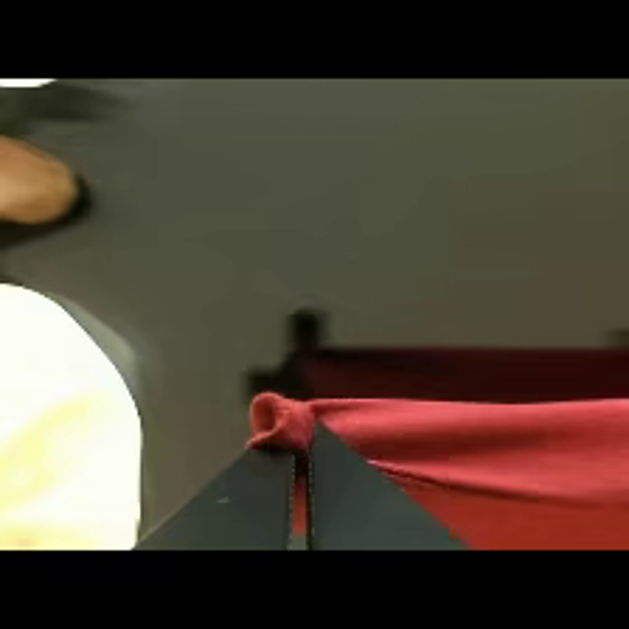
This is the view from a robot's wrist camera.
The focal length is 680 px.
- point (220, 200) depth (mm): 415
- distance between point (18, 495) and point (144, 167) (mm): 210
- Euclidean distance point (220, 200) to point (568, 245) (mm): 211
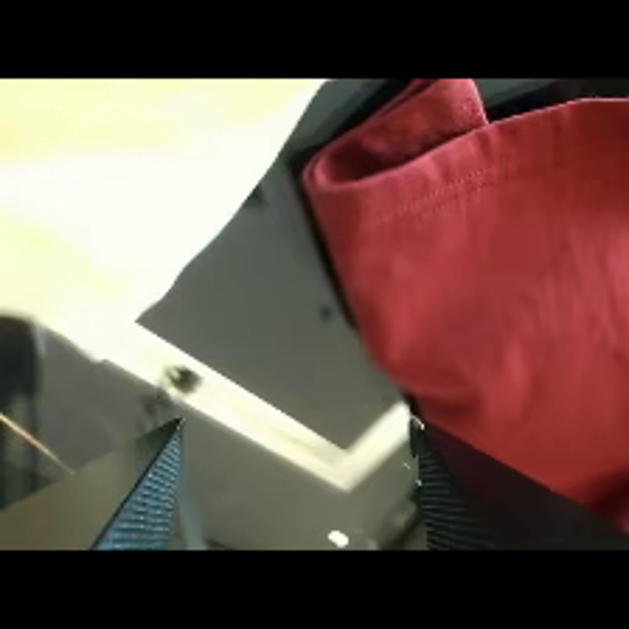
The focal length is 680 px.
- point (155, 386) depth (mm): 234
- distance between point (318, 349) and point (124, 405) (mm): 71
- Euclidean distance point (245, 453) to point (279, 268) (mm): 81
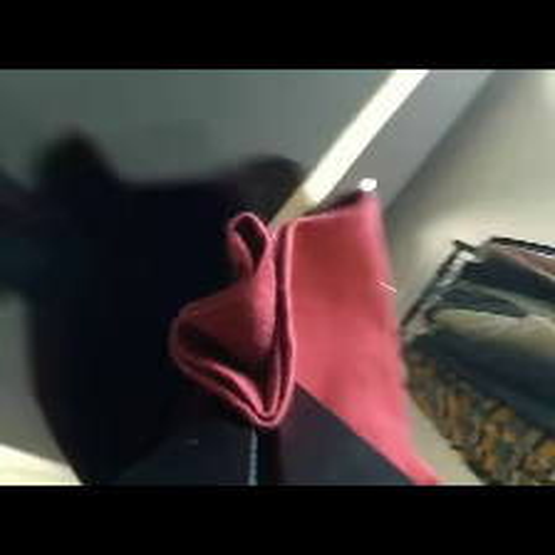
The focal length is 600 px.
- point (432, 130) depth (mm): 267
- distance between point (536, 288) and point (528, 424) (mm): 338
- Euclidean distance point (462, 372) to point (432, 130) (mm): 1324
